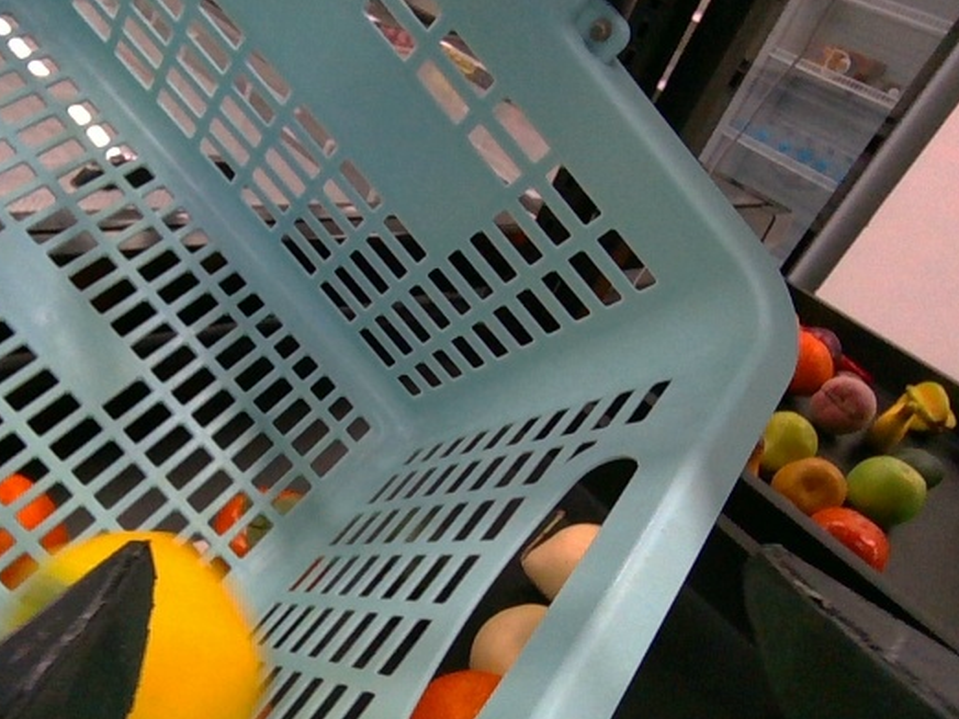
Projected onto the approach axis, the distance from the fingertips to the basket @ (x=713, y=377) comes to 13.7 cm.
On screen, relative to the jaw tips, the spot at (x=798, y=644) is lower.
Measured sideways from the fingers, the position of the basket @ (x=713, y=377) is 10.0 cm right.
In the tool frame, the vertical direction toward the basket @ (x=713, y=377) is down.
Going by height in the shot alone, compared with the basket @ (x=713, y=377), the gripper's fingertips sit lower.
